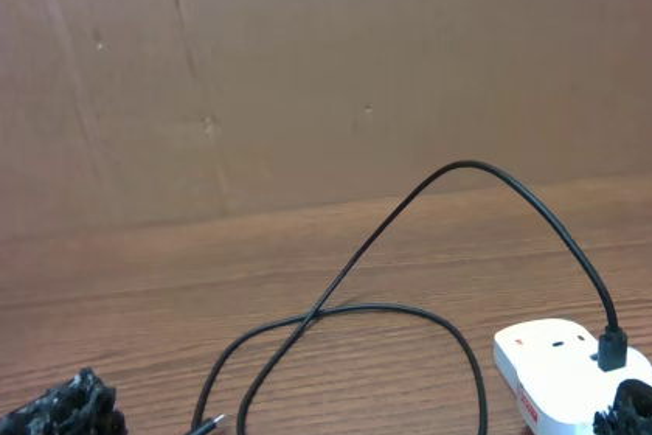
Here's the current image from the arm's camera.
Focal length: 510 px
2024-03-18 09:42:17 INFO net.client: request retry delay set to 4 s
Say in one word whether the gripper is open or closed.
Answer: Open
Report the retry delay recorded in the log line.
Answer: The retry delay was set to 4 s.
How far must I push the gripper forward so the fingertips line up with the white adapter at (551, 368)?
Answer: About 142 mm, forward only.
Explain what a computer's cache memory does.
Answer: Cache memory keeps frequently used data close to the processor so it can be accessed faster.
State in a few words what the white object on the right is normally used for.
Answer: Supplying electrical power
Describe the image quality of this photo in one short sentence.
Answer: The image is slightly soft and low in resolution, but the main objects are clear.
Is the gripper to the left of the white adapter at (551, 368) in the image?
Answer: yes
